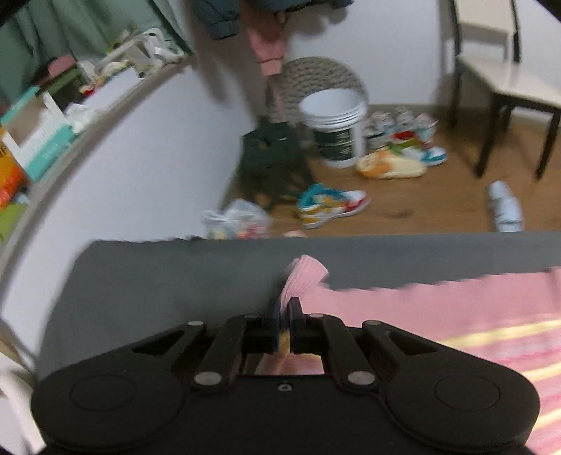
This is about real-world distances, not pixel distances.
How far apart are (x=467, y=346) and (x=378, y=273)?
107 mm

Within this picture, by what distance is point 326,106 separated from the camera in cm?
90.4

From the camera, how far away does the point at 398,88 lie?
102.7 cm

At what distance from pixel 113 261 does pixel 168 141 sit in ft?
1.65

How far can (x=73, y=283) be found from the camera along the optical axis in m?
0.34

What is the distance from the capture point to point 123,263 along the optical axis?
1.067ft

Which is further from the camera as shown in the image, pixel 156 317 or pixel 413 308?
pixel 156 317

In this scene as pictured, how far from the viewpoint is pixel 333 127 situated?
0.84 metres

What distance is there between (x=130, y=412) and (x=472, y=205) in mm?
986

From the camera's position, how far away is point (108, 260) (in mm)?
340

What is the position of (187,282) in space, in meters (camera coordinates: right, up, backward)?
(-0.112, -0.044, -0.274)

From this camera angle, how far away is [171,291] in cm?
27.4

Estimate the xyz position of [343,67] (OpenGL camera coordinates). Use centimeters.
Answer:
(26.4, 81.6, -98.2)

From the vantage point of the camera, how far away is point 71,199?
39.6 cm

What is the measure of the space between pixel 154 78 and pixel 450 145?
1.16 metres

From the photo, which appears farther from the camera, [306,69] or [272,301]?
[306,69]

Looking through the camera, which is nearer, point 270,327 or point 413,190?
point 270,327

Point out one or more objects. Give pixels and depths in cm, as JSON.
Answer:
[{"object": "grey bed", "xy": [147, 280], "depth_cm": 29.3}]
